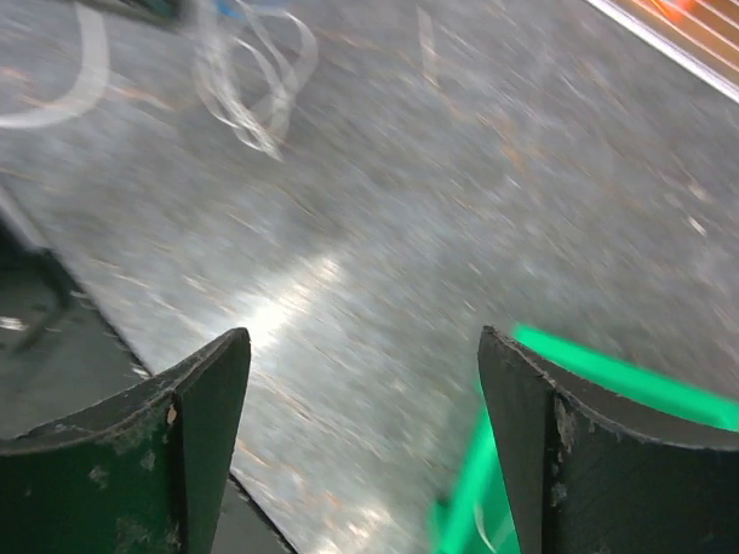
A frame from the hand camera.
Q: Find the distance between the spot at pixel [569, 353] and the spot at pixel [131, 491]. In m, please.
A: Around 0.218 m
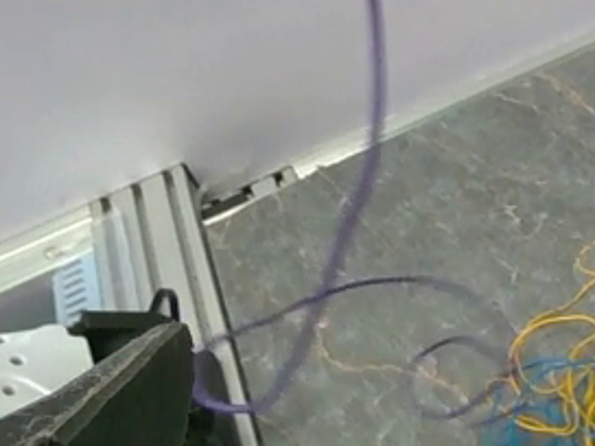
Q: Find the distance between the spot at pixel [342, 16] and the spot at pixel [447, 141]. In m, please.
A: Around 0.138 m
